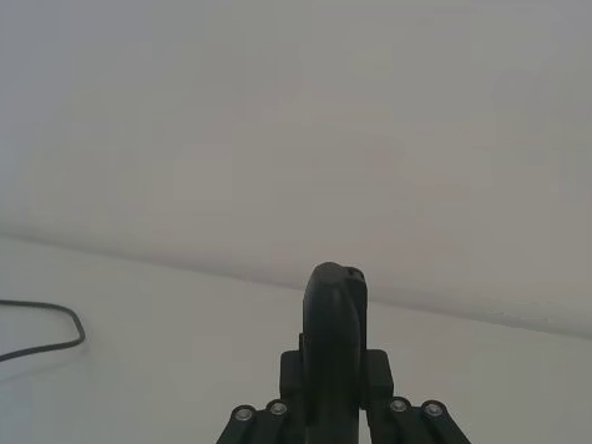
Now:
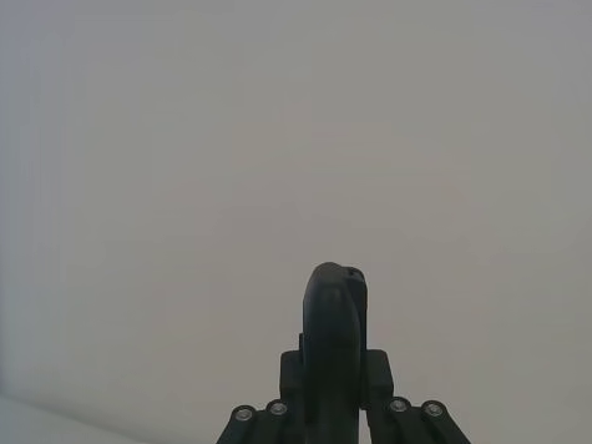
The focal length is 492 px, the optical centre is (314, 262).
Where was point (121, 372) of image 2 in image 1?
[87, 187]
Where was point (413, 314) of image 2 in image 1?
[414, 73]
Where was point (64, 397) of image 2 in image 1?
[31, 223]
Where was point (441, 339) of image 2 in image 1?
[448, 100]
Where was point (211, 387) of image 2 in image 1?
[188, 191]
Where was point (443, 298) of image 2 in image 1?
[450, 47]
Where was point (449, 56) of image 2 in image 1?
out of view
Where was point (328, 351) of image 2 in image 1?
moved
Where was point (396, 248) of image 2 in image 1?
out of view
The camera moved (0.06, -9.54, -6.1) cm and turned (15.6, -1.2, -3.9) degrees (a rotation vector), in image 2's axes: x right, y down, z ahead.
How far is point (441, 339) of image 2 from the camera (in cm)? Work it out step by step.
In image 1: (448, 100)
Lens distortion: small
With the camera's turn undone = (448, 100) rotated by (-15.6, 1.2, 3.9) degrees = (458, 248)
Parallax in y = 248 - 339 = -91 px
Pixels from centre = 248 - 262 = -14 px
Depth = (focal length × move down - pixels from centre × move ahead) / parallax = (492 × (-9.54) - (-14) × (-6.1)) / (-91) = (-4693.68 - 85.4) / (-91) = -4779.08 / (-91) = 52.5 cm
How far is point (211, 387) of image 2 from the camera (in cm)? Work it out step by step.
In image 1: (188, 191)
Lens distortion: small
With the camera's turn undone = (188, 191) rotated by (-15.6, 1.2, 3.9) degrees = (200, 318)
Parallax in y = 318 - 387 = -69 px
Pixels from centre = 318 - 262 = 56 px
Depth = (focal length × move down - pixels from centre × move ahead) / parallax = (492 × (-9.54) - 56 × (-6.1)) / (-69) = (-4693.68 - (-341.6)) / (-69) = -4352.08 / (-69) = 63.1 cm
